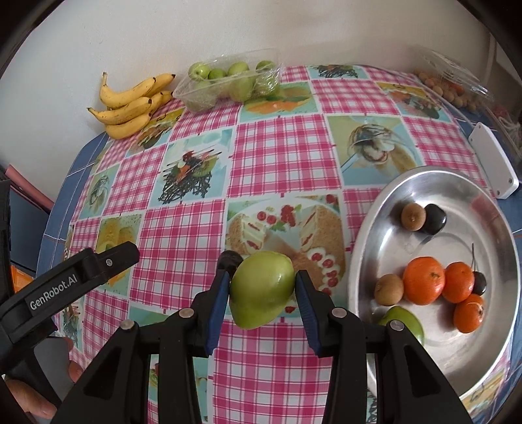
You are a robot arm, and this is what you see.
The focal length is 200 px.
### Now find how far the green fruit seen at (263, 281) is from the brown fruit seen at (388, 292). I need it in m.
That's roughly 0.100 metres.

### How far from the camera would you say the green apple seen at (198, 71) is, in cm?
I'd say 28.4 centimetres.

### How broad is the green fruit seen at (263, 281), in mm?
Looks like 35 millimetres.

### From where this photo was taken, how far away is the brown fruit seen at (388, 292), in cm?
Maybe 12.4 centimetres.

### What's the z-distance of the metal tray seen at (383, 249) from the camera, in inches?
6.1 inches or so.

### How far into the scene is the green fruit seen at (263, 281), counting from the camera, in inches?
Looks like 4.2 inches.

